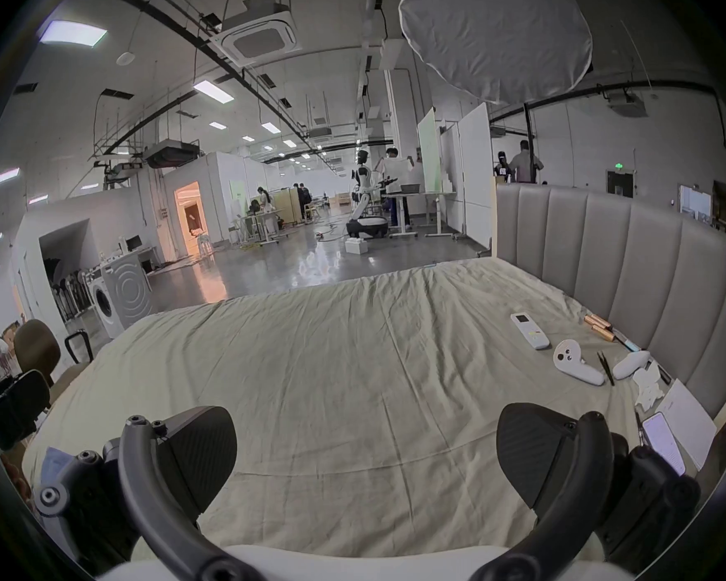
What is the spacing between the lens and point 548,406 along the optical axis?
0.293 metres

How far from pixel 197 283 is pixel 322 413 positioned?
157.96 inches

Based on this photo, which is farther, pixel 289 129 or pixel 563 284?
pixel 289 129

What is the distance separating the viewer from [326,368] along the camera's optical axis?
0.493 m

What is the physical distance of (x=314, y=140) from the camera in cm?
641.4

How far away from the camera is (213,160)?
17.044 feet

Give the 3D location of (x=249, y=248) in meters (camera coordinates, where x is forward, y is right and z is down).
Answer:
(5.129, -2.694, -1.010)

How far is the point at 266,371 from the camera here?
49.4 cm

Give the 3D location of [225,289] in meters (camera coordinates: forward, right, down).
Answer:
(2.796, -1.837, -0.018)

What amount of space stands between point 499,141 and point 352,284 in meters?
9.064

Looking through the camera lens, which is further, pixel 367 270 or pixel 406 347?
pixel 367 270

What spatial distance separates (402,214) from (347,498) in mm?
4382

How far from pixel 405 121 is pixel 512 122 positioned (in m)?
4.940

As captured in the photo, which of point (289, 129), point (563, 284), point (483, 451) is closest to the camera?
point (483, 451)

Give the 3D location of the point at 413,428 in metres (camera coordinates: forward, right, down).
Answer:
(0.330, 0.081, 0.221)

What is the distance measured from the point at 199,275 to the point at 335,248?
9.102ft

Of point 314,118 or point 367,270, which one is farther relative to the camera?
point 314,118

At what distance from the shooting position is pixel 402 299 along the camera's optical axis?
0.747 metres

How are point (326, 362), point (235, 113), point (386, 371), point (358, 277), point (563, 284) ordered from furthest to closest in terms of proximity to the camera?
point (235, 113)
point (358, 277)
point (563, 284)
point (326, 362)
point (386, 371)

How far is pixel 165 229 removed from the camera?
5.301 metres

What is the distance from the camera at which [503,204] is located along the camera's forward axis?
32.72 inches

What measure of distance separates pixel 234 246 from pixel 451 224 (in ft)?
17.652

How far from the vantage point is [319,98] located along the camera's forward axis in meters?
5.512
